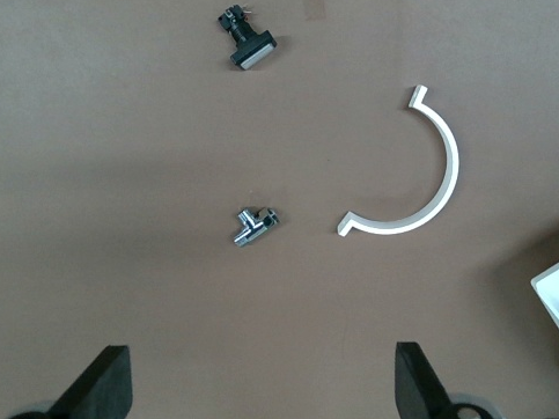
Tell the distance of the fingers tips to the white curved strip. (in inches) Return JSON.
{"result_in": 15.3}
